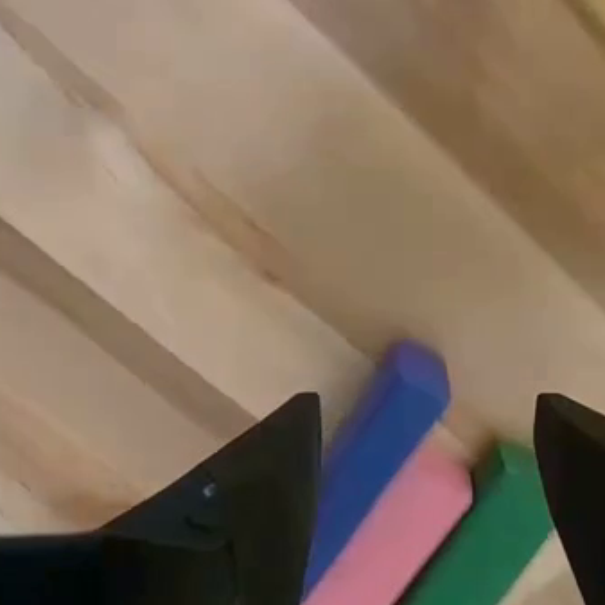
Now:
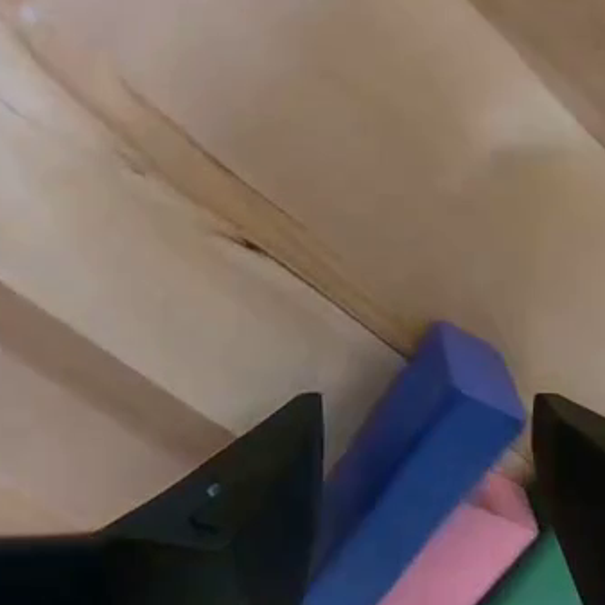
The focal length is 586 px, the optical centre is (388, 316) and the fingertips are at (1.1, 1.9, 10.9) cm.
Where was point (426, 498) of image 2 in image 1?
[380, 455]
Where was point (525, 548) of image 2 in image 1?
[463, 513]
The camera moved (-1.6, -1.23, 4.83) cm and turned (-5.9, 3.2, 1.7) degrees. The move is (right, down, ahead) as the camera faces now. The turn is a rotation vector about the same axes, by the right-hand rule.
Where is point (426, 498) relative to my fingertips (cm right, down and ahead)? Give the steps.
Match in image 1: (380, 455)
Lens distortion: small
With the camera's turn undone = (380, 455) rotated by (5.9, -3.2, -1.7) degrees = (351, 393)
Shift in y = 393 - 498 = -105 px
Pixels from centre = 393 - 316 = 77 px
Depth = (focal length * move down - pixels from centre * move ahead) / shift = (586 * (-1.23) - 77 * 4.83) / (-105) = (-720.78 - 371.91) / (-105) = -1092.69 / (-105) = 10.4 cm
Right of the camera = (x - centre x) * depth / focal length = (426 - 388) * 10.4 / 586 = 0.7 cm
Down from the camera = (y - centre y) * depth / focal length = (498 - 316) * 10.4 / 586 = 3.2 cm
Offset = (right, down, depth) - fingertips = (0.7, 3.2, 10.4) - (1.1, 1.9, 10.9) = (-0.4, 1.3, -0.5) cm
If I closed now, would that point be between the fingertips? maybe
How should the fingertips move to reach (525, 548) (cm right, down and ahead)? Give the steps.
Match in image 1: (463, 513)
Lens distortion: small
With the camera's turn undone = (463, 513) rotated by (5.9, -3.2, -1.7) degrees = (433, 445)
Shift in y = 445 - 548 = -103 px
Pixels from centre = 445 - 316 = 129 px
Depth = (focal length * move down - pixels from centre * move ahead) / shift = (586 * (-1.23) - 129 * 4.83) / (-103) = (-720.78 - 623.07) / (-103) = -1343.85 / (-103) = 13.0 cm
Right of the camera = (x - centre x) * depth / focal length = (525 - 388) * 13.0 / 586 = 3.0 cm
Down from the camera = (y - centre y) * depth / focal length = (548 - 316) * 13.0 / 586 = 5.1 cm
Offset = (right, down, depth) - fingertips = (3.0, 5.1, 13.0) - (1.1, 1.9, 10.9) = (1.9, 3.2, 2.1) cm
If I closed now, would that point be between the fingertips? no
